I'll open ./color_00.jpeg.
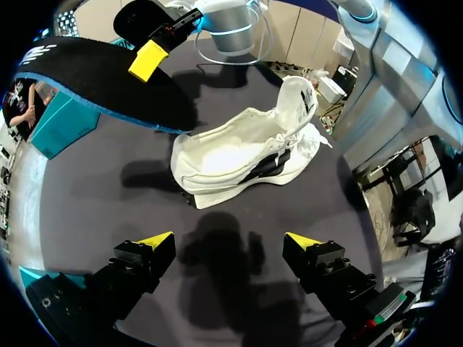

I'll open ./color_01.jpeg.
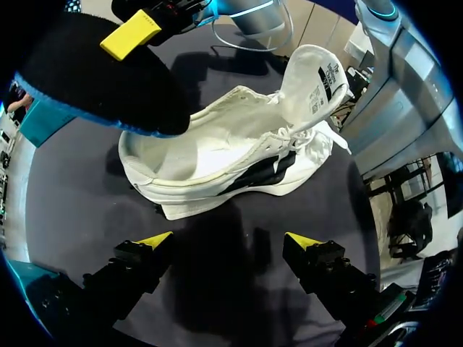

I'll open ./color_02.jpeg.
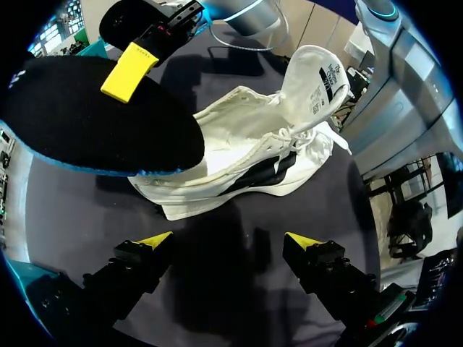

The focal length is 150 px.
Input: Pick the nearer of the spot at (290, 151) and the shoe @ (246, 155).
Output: the shoe @ (246, 155)
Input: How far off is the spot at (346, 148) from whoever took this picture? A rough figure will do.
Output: 0.13 m
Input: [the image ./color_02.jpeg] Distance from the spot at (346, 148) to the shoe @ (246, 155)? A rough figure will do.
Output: 0.12 m
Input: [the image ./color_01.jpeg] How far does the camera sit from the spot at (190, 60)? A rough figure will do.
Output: 0.33 m
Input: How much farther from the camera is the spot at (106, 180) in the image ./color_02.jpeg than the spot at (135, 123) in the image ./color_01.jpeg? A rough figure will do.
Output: 0.13 m
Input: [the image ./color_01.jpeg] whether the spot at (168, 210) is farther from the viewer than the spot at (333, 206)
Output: no
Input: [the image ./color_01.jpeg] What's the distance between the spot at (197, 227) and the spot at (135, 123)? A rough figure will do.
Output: 0.15 m
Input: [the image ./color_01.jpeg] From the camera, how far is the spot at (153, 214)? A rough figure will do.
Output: 0.18 m
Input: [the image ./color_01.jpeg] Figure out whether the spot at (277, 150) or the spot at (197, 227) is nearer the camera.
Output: the spot at (277, 150)
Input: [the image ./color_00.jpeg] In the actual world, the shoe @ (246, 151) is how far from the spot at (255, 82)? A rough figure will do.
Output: 0.30 m
